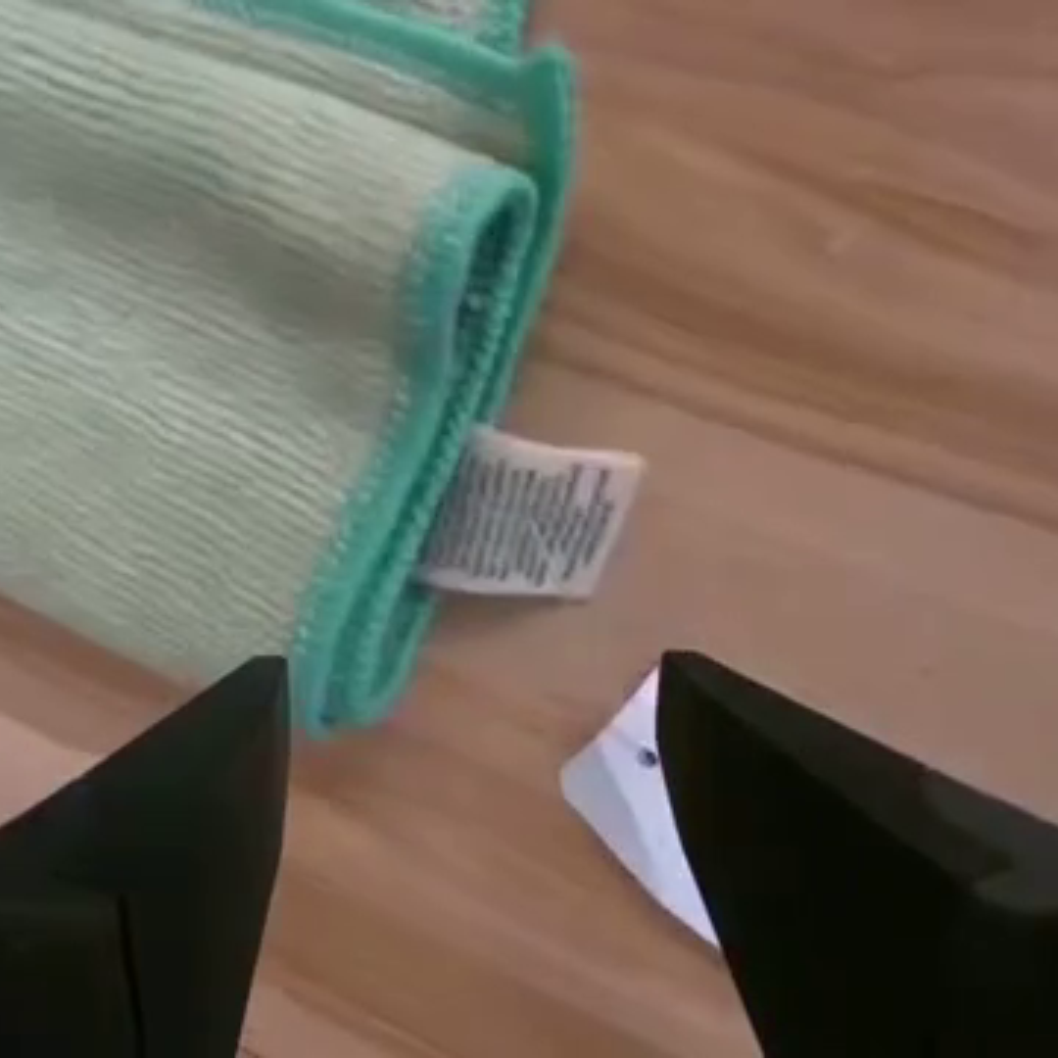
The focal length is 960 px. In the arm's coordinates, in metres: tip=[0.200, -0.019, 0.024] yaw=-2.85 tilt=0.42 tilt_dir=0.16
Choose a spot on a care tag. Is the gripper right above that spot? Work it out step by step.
Care tag: at (530, 515)
Going straight down, the gripper lands at: (560, 593)
Offset right in the picture ~ -0.004 m
Offset up in the picture ~ 0.012 m
Picture right, in the arm's axes = (cos(yaw), sin(yaw)) = (cos(-2.85), sin(-2.85)) = (-0.958, -0.287)
Picture up, in the arm's axes = (-sin(yaw), cos(yaw)) = (0.287, -0.958)
Move = offset right * picture right + offset up * picture up = -0.004 * (-0.958, -0.287) + 0.012 * (0.287, -0.958) = (0.007, -0.010) m
Goal = tip + move = (0.200, -0.019) + (0.007, -0.010) = (0.207, -0.029) m
Length of the move = sqrt(0.007**2 + (-0.010)**2) = 0.012 m
Lined up (within 0.02 m)? 0.012 < 0.02, so yes
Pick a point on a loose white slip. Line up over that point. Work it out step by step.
Loose white slip: at (639, 794)
Going straight down, the gripper lands at: (560, 593)
Offset right in the picture ~ 0.013 m
Offset up in the picture ~ -0.032 m
Picture right, in the arm's axes = (cos(yaw), sin(yaw)) = (cos(-2.85), sin(-2.85)) = (-0.958, -0.287)
Picture up, in the arm's axes = (-sin(yaw), cos(yaw)) = (0.287, -0.958)
Move = offset right * picture right + offset up * picture up = 0.013 * (-0.958, -0.287) + (-0.032) * (0.287, -0.958) = (-0.022, 0.027) m
Goal = tip + move = (0.200, -0.019) + (-0.022, 0.027) = (0.178, 0.008) m
Length of the move = sqrt((-0.022)**2 + 0.027**2) = 0.035 m
Lined up before the move (within 0.02 m)? 0.035 >= 0.02, so no
